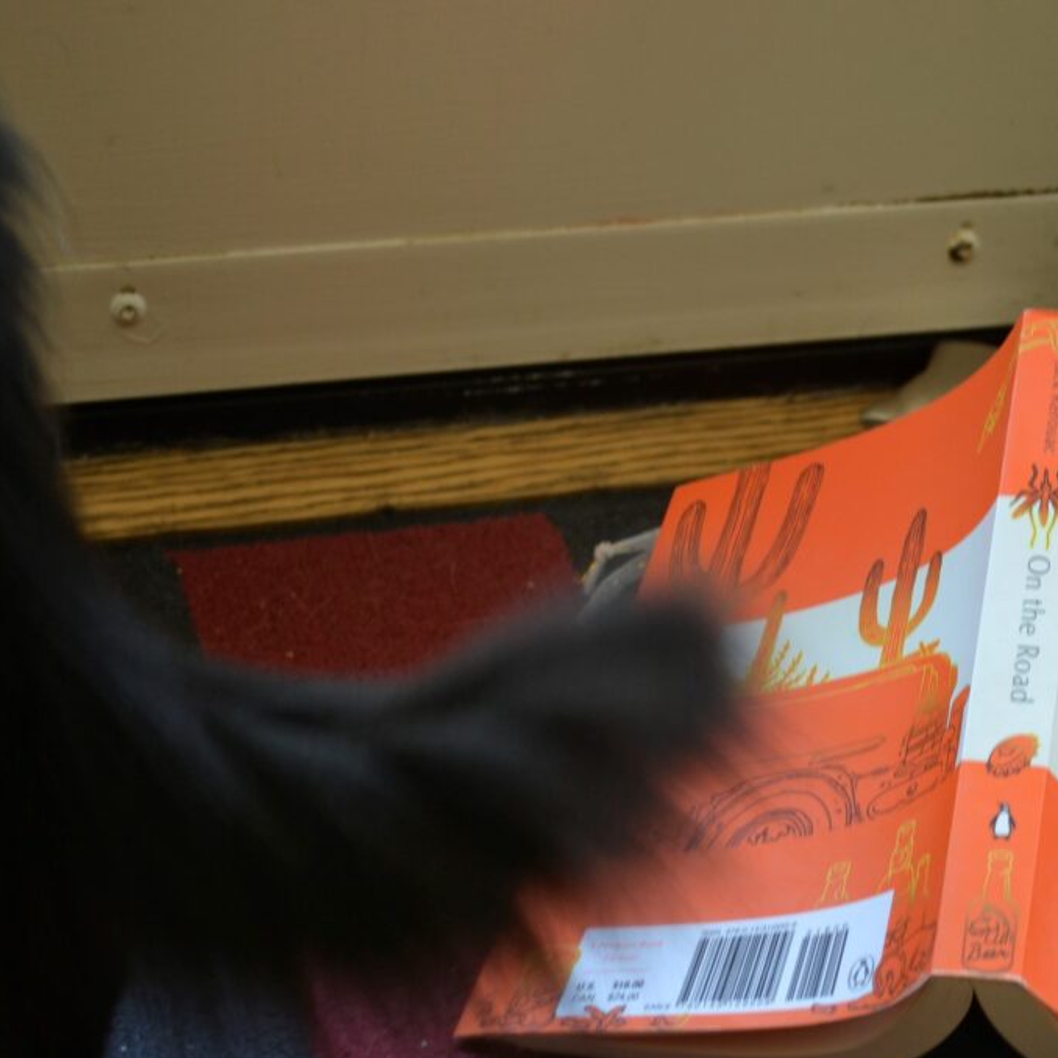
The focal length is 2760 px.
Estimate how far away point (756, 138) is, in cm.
94.5
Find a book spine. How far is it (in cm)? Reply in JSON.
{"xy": [1021, 648], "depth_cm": 68.0}
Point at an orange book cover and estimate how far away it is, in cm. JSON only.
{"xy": [1050, 774], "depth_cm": 65.2}
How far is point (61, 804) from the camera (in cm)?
50.9
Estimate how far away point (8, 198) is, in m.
0.513
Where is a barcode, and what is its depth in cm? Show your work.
Location: (731, 963)
Edge pixels: (564, 986), (884, 944)
Span in pixels = √((884 - 564)² + (986 - 944)²) = 323 px
Real span ≈ 7.7 cm
Distance = focal length × real span / span in pixels = 2760 × 7.7 / 323 = 65.8 cm
